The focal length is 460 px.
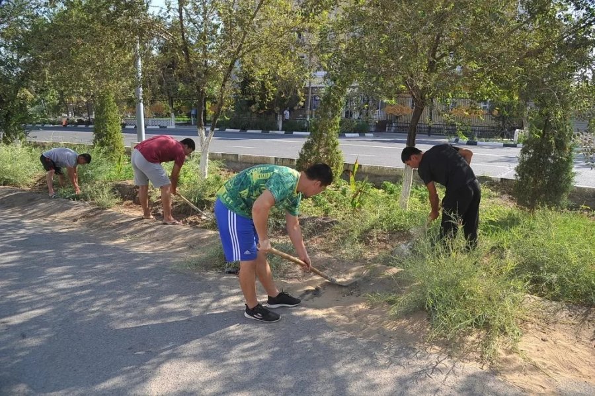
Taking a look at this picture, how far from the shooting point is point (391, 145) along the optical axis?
18875 mm

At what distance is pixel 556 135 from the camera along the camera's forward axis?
6.02 metres

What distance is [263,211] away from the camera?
10.4ft

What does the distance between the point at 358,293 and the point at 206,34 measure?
16.0 ft

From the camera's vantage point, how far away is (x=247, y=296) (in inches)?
146

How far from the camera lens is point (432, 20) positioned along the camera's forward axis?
4621 millimetres

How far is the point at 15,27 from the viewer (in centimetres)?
1058

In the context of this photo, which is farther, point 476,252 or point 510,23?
point 510,23

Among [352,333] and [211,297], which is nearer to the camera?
[352,333]

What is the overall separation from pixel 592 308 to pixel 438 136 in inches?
913

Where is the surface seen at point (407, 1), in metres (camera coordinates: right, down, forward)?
(1.13, -2.00, 4.75)

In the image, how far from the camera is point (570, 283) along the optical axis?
4.00 m

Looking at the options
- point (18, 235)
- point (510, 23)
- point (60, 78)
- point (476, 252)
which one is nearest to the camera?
point (476, 252)

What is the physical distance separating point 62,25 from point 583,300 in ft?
25.0

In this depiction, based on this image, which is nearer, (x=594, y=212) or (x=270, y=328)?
(x=270, y=328)

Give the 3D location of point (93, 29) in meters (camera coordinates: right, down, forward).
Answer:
(-3.02, -2.49, 6.88)

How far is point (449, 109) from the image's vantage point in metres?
5.81

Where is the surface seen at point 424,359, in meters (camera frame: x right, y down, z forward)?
(0.86, 1.10, 3.17)

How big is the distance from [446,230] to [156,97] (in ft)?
19.5

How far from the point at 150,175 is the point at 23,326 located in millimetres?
3387

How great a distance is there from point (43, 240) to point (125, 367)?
3.81 meters

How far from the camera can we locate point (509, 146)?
19.9 meters

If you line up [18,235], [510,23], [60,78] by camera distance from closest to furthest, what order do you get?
[510,23] → [18,235] → [60,78]
